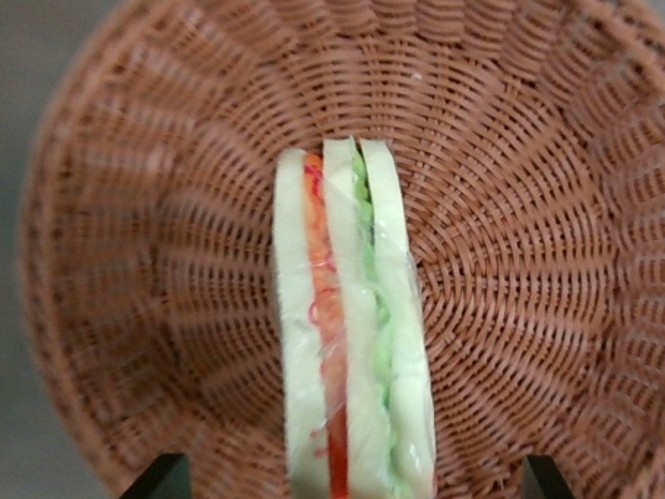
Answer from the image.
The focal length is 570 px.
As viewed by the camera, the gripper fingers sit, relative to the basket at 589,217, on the left.
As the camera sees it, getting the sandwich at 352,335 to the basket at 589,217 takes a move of 9.9 centimetres right, 4.6 centimetres up and 8.0 centimetres forward.
